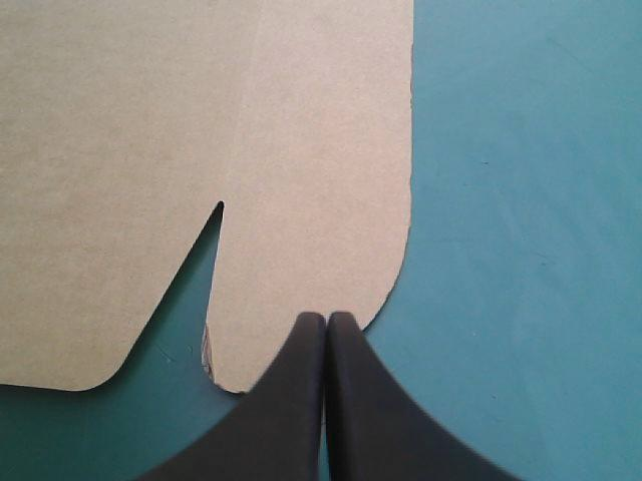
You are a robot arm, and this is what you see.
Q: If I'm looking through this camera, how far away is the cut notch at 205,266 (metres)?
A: Along the camera's viewing axis, the cut notch at 205,266 is 0.249 metres out.
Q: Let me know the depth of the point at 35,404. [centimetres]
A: The z-distance from the camera to the point at 35,404 is 21.9 centimetres.
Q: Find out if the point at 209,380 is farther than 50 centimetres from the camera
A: no
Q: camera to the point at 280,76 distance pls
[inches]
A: The distance between the lens and the point at 280,76 is 12.0 inches.
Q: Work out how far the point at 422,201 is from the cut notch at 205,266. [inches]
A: The estimated distance from the cut notch at 205,266 to the point at 422,201 is 4.7 inches.
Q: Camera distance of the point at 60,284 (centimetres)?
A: The point at 60,284 is at a depth of 24.2 centimetres.
